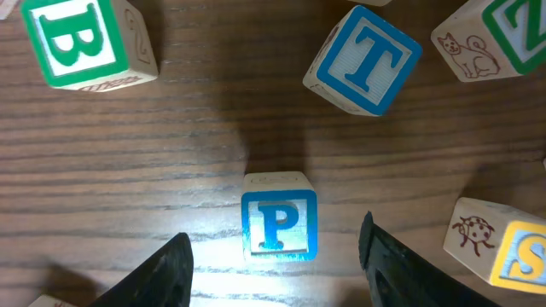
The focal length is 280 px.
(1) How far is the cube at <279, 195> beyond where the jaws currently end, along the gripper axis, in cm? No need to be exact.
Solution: 2 centimeters
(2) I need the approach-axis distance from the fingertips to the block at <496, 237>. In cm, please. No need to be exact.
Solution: 2 centimeters
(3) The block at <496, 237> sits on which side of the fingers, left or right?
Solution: right
